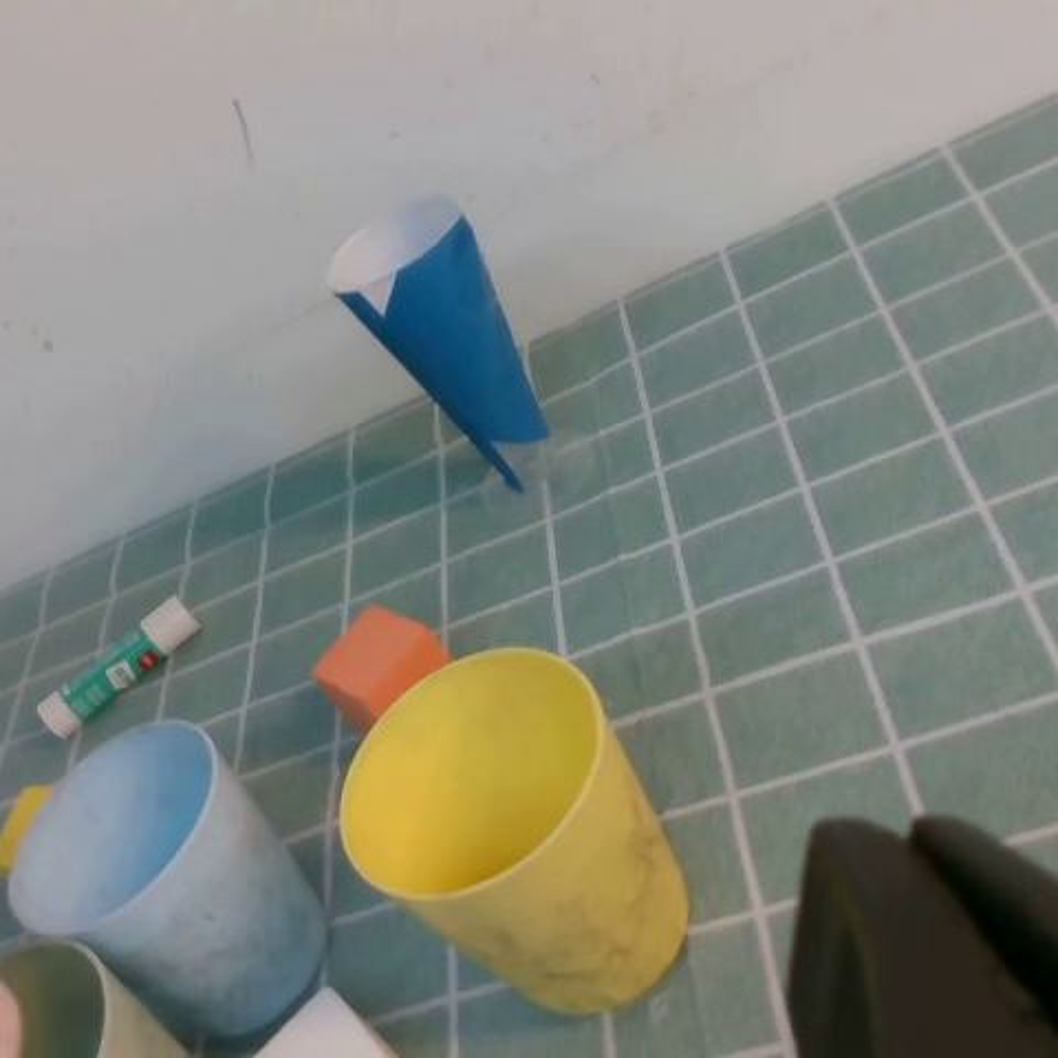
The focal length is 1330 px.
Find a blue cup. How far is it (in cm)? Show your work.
Pixel: (201, 953)
Edges: (57, 789), (316, 969)
Size in the image = √((316 − 57)² + (969 − 789)²) = 315 px
Actual size ≈ 9.1 cm
Depth = focal length × actual size / size in the image = 1330 × 9.1 / 315 = 38.4 cm
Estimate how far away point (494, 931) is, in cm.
30.1
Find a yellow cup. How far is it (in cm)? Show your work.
Pixel: (494, 805)
Edges: (425, 679), (588, 1012)
Size in the image = √((588 − 425)² + (1012 − 679)²) = 371 px
Actual size ≈ 9.0 cm
Depth = focal length × actual size / size in the image = 1330 × 9.0 / 371 = 32.3 cm
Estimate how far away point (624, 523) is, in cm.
44.4
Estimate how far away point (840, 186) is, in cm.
50.1
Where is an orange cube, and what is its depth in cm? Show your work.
Pixel: (386, 651)
Edges: (334, 697), (419, 624)
Size in the image = √((419 − 334)² + (697 − 624)²) = 112 px
Actual size ≈ 3.5 cm
Depth = focal length × actual size / size in the image = 1330 × 3.5 / 112 = 41.6 cm
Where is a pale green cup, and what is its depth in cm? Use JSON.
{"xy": [78, 1012], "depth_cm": 35.3}
